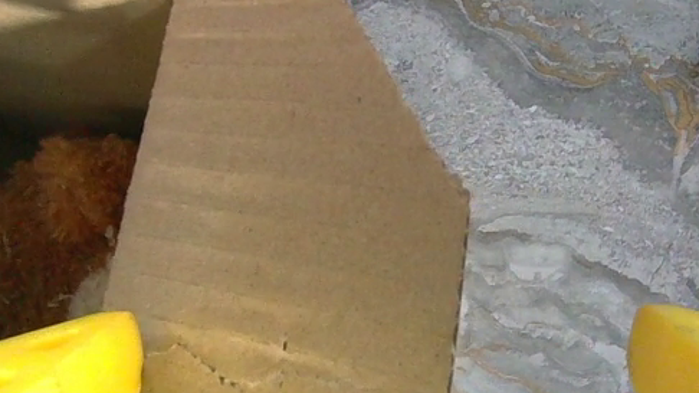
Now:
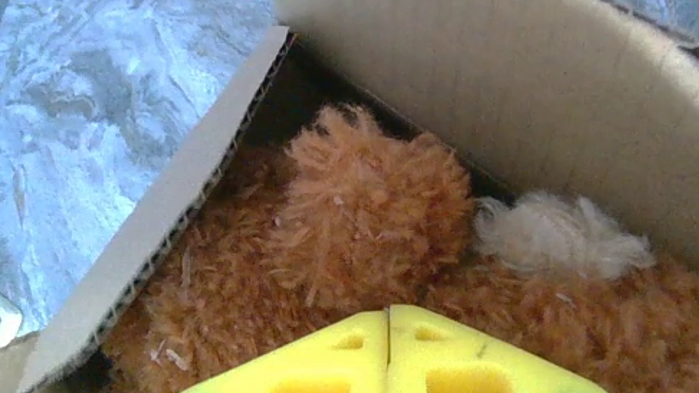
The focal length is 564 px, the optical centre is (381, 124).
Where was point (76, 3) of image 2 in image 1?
out of view
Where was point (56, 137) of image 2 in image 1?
out of view
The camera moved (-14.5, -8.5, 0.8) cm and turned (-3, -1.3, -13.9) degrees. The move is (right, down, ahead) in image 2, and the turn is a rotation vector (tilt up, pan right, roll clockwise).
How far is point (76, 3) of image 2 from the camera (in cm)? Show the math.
In image 1: out of view, so can't triangulate
Estimated depth ≈ 48.0 cm
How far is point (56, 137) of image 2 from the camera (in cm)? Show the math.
In image 1: out of view, so can't triangulate
Estimated depth ≈ 44.6 cm
